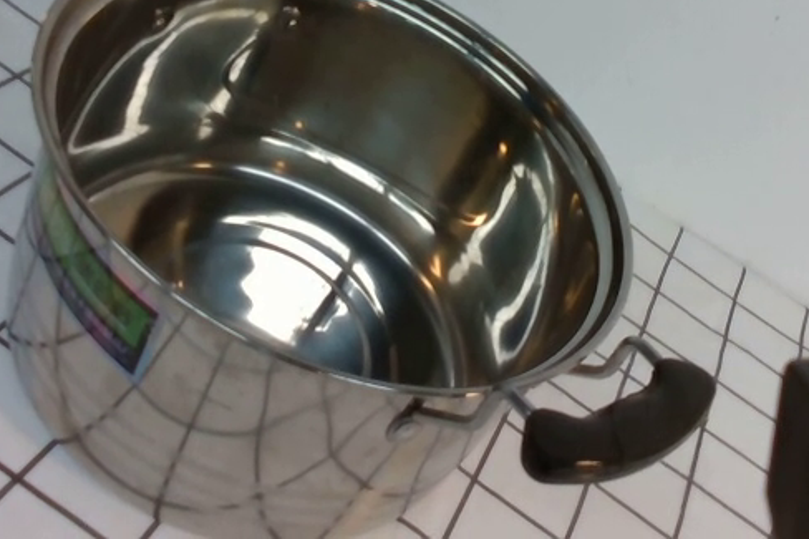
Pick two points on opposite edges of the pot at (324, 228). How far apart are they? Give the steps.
Actual size ≈ 24.4 cm
Opposite edges: (101, 477), (497, 41)
Size in the image = √((497 - 101)² + (477 - 41)²) = 589 px
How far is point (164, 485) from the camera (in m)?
0.351
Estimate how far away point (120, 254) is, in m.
0.289
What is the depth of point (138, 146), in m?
0.439
